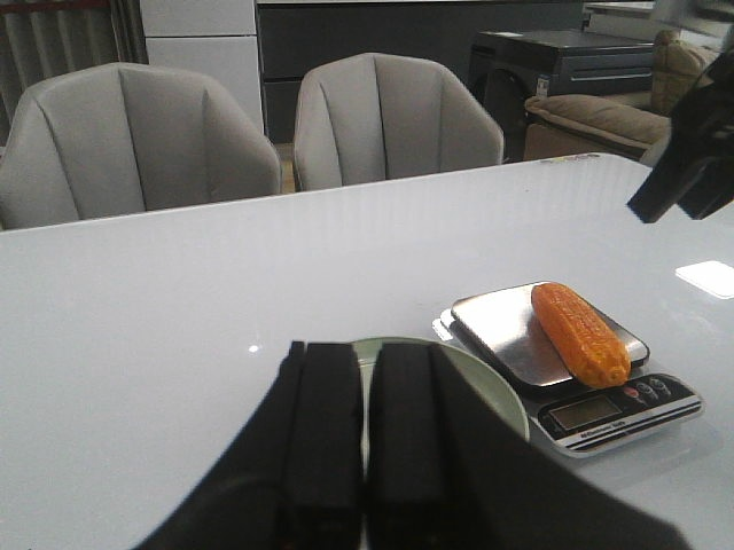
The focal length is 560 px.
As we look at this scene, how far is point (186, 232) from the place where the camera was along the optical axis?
0.824 metres

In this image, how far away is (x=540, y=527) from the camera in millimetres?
62

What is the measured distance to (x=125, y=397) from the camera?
0.503 m

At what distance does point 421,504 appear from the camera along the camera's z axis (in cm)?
7.6

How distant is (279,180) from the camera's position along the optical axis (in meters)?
1.139

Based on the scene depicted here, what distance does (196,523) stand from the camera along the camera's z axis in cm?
6.5

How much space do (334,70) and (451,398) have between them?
4.185 feet

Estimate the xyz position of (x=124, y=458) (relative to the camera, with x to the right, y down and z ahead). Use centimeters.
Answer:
(-18.9, 16.3, 44.0)

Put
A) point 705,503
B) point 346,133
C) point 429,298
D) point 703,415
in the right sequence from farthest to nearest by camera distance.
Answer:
point 346,133 > point 429,298 > point 703,415 > point 705,503

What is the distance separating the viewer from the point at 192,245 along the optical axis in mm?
780

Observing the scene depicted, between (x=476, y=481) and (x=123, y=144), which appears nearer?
(x=476, y=481)

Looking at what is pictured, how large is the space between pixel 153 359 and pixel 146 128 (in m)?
0.724

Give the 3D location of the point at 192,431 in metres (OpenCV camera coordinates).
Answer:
(-0.144, 0.149, 0.465)

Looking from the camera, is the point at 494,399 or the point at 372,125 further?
the point at 372,125

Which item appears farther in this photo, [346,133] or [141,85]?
[346,133]

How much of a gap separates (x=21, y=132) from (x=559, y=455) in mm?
1014

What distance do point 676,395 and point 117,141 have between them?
104.6cm

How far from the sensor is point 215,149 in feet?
3.762

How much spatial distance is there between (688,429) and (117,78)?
1.122 metres

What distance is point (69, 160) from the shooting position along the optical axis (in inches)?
41.64

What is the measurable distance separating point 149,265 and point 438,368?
690mm

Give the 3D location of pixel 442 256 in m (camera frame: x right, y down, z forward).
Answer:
(0.099, 0.009, 0.748)

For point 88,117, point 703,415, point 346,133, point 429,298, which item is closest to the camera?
point 703,415
